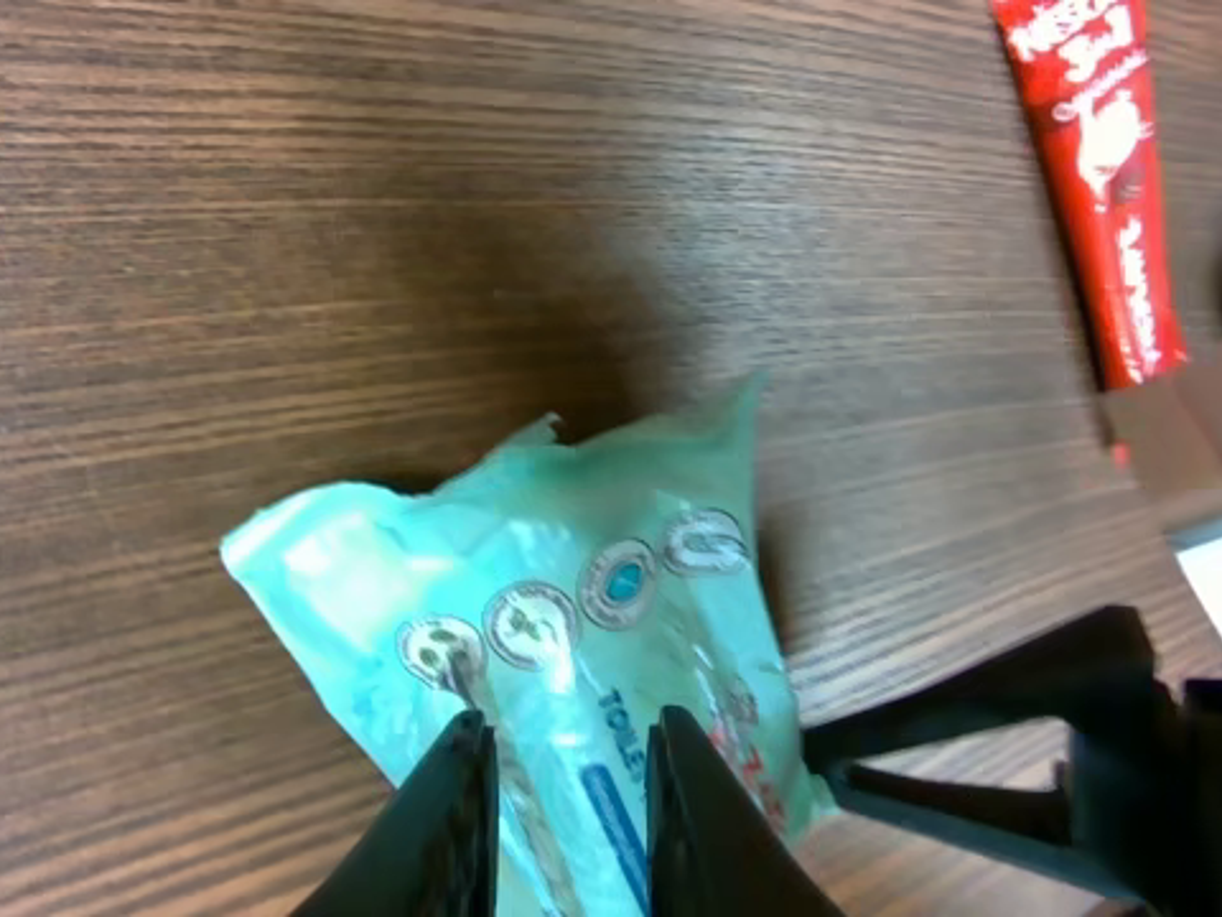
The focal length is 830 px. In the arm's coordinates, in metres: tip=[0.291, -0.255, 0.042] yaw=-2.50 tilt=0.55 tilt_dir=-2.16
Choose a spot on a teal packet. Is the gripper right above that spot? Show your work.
Teal packet: at (538, 597)
Where the gripper would land: (458, 631)
Error right in the image: about 0.011 m
Error up in the image: about 0.004 m
Image right, in the arm's axes = (cos(yaw), sin(yaw)) = (cos(-2.50), sin(-2.50)) = (-0.801, -0.598)
Image up, in the arm's axes = (-sin(yaw), cos(yaw)) = (0.598, -0.801)
Move = error right * image right + error up * image up = 0.011 * (-0.801, -0.598) + 0.004 * (0.598, -0.801) = (-0.006, -0.010) m
Goal = tip + move = (0.291, -0.255) + (-0.006, -0.010) = (0.285, -0.265) m
Distance to move = sqrt((-0.006)^2 + (-0.010)^2) = 0.012 m
Lined up (within 0.02 m)? 0.012 < 0.02, so yes
